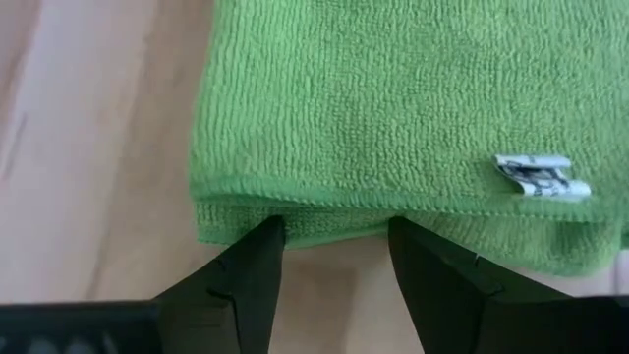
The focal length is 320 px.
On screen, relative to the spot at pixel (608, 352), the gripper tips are higher.
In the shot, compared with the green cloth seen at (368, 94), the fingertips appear lower.
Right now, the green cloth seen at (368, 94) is 4.6 centimetres from the gripper tips.
